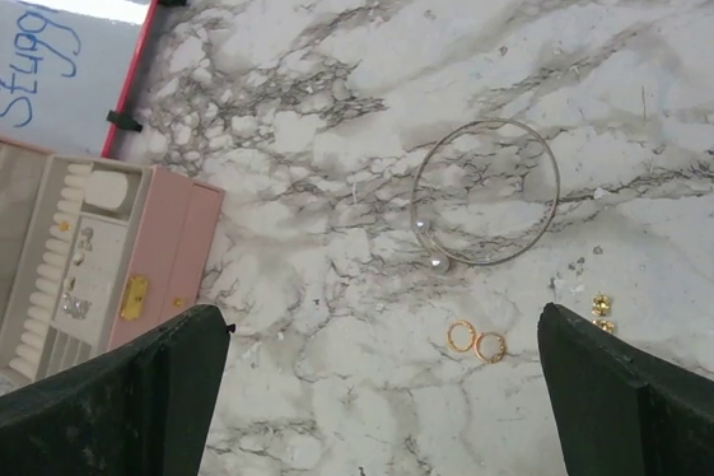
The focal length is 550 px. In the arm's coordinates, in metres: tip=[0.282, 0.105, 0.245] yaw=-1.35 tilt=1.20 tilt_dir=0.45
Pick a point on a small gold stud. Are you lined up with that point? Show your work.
Small gold stud: pixel (600, 304)
Where the gripper would land if lowered vertically: (582, 358)
Error right in the image ≈ 0.014 m
Error up in the image ≈ 0.033 m
Image right, in the arm's axes = (cos(yaw), sin(yaw)) = (cos(-1.35), sin(-1.35)) = (0.219, -0.976)
Image up, in the arm's axes = (-sin(yaw), cos(yaw)) = (0.976, 0.219)
Move = error right * image right + error up * image up = 0.014 * (0.219, -0.976) + 0.033 * (0.976, 0.219) = (0.035, -0.006) m
New position = tip + move = (0.282, 0.105) + (0.035, -0.006) = (0.317, 0.099) m
Length of the move = sqrt(0.035^2 + (-0.006)^2) = 0.036 m
Lined up (within 0.02 m)? 0.036 >= 0.02, so no
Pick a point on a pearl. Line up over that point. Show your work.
Pearl: pixel (438, 261)
Where the gripper would land if lowered vertically: (582, 358)
Error right in the image ≈ -0.092 m
Error up in the image ≈ 0.072 m
Image right, in the arm's axes = (cos(yaw), sin(yaw)) = (cos(-1.35), sin(-1.35)) = (0.219, -0.976)
Image up, in the arm's axes = (-sin(yaw), cos(yaw)) = (0.976, 0.219)
Move = error right * image right + error up * image up = -0.092 * (0.219, -0.976) + 0.072 * (0.976, 0.219) = (0.050, 0.106) m
New position = tip + move = (0.282, 0.105) + (0.050, 0.106) = (0.332, 0.211) m
Length of the move = sqrt(0.050^2 + 0.106^2) = 0.117 m
Lined up to begin with (within 0.02 m)? 0.117 >= 0.02, so no
